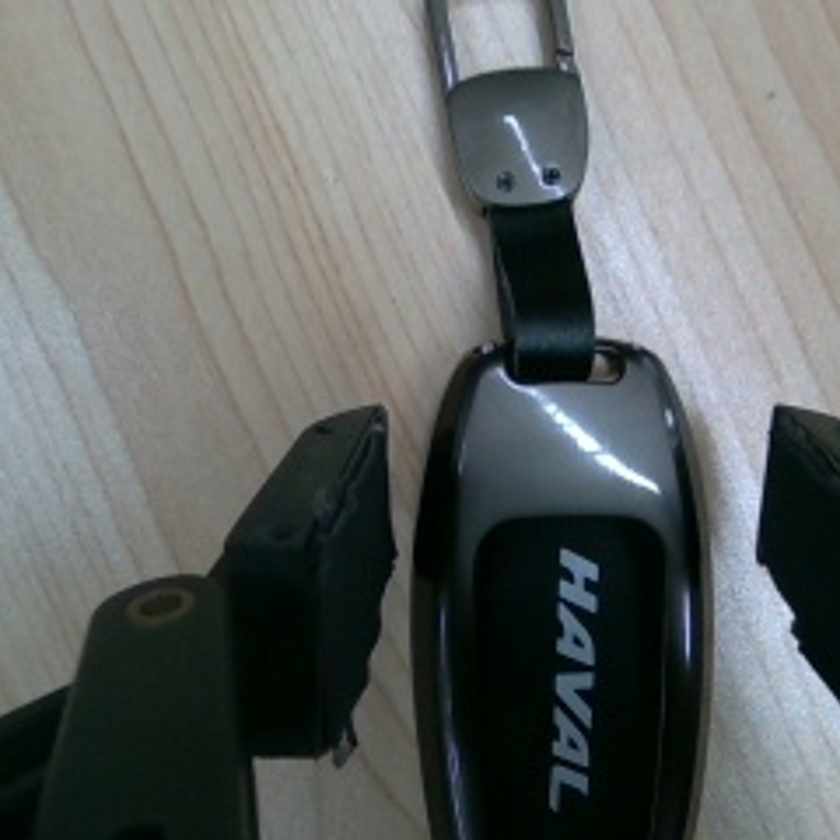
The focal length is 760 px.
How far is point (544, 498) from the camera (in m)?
0.099
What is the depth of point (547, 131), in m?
0.110
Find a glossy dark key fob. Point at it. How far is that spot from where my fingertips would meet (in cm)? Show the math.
Where the fingertips would meet: pixel (573, 463), depth ~ 11.2 cm
Glossy dark key fob: pixel (558, 596), depth ~ 10.1 cm
Ahead = object depth - fingertip depth = 10.1 - 11.2 = -1.1 cm
Right of the fingertips ~ -0.3 cm
Down from the fingertips ~ 1.7 cm
Total distance = sqrt(ahead**2 + right**2 + down**2) = sqrt((-1.1)**2 + (-0.3)**2 + 1.7**2) = 2.0 cm
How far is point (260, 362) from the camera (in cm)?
11.6
